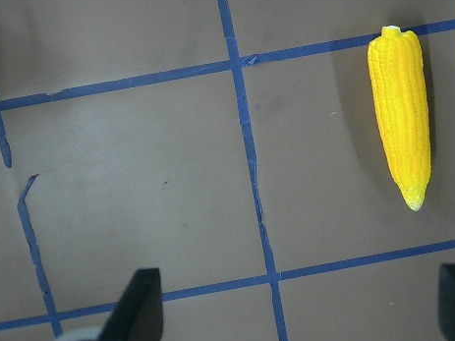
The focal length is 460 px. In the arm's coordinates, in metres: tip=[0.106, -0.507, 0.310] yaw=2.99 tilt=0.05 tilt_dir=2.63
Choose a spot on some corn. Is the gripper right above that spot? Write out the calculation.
Corn: at (395, 61)
Spot straight below the gripper: (262, 130)
Gap right in the image ~ 0.123 m
Gap up in the image ~ 0.070 m
Image right, in the arm's axes = (cos(yaw), sin(yaw)) = (cos(2.99), sin(2.99)) = (-0.989, 0.151)
Image up, in the arm's axes = (-sin(yaw), cos(yaw)) = (-0.151, -0.989)
Move = gap right * image right + gap up * image up = 0.123 * (-0.989, 0.151) + 0.070 * (-0.151, -0.989) = (-0.132, -0.051) m
Target = tip + move = (0.106, -0.507) + (-0.132, -0.051) = (-0.026, -0.558) m
Length of the move = sqrt((-0.132)**2 + (-0.051)**2) = 0.142 m
Lined up (within 0.02 m)? 0.142 >= 0.02, so no
